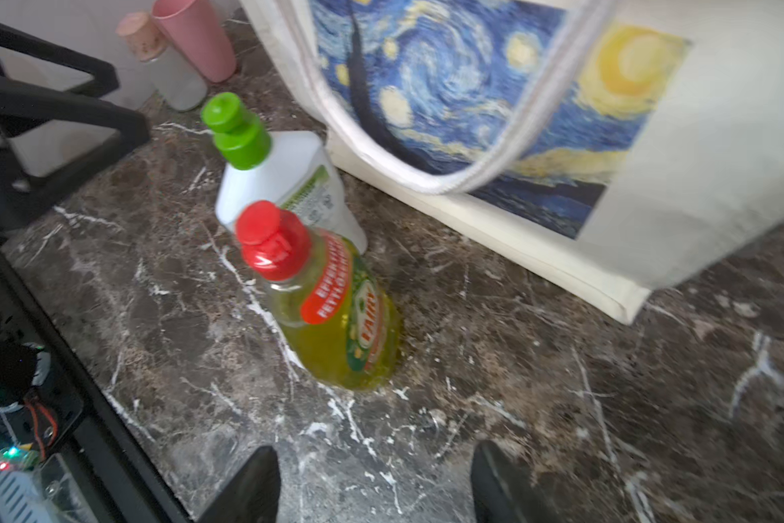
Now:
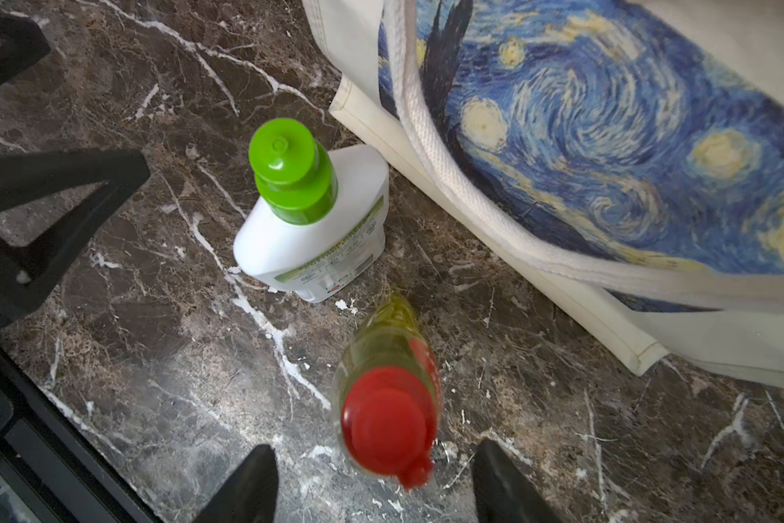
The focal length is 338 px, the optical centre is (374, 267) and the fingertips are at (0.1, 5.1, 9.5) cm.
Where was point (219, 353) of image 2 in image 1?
[235, 349]
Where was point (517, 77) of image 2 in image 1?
[399, 62]
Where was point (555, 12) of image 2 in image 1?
[398, 9]
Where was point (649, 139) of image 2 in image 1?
[483, 65]
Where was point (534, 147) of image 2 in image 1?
[427, 108]
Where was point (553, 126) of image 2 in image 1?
[431, 86]
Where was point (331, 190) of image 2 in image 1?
[261, 139]
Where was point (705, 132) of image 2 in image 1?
[506, 43]
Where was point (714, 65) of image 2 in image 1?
out of view
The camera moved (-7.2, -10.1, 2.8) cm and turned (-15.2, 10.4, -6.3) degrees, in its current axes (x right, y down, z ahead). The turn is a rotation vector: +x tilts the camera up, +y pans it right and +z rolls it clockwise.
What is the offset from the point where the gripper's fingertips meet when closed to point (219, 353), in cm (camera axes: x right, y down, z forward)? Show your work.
Same point in image 1: (235, 349)
Lens distortion: small
With the camera's turn undone = (235, 349) rotated by (15.2, -10.4, 6.3) degrees = (157, 241)
Parallax in y = 241 − 353 = -112 px
Pixels from centre = 241 − 267 = -26 px
Depth = (focal length × move down − pixels from centre × move ahead) / parallax = (338 × (-10.1) − (-26) × 2.8) / (-112) = (-3413.8 − (-72.8)) / (-112) = -3341 / (-112) = 29.8 cm
Right of the camera ≈ -13.7 cm
Down from the camera ≈ 7.0 cm
From the fingertips = (right, down, depth) − fingertips = (-13.7, 7.0, 29.8) − (0.1, 5.1, 9.5) = (-13.8, 1.9, 20.3) cm
Between the fingers? no
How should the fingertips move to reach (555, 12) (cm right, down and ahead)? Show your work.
Same point in image 1: (398, 9)
Lens distortion: small, but non-square pixels can throw off triangulation
Estimated depth ≈ 13.5 cm
Right of the camera ≈ 7.2 cm
Down from the camera ≈ -9.5 cm
From the fingertips = (right, down, depth) − fingertips = (7.2, -9.5, 13.5) − (0.1, 5.1, 9.5) = (7.1, -14.6, 4.0) cm
Between the fingers? no
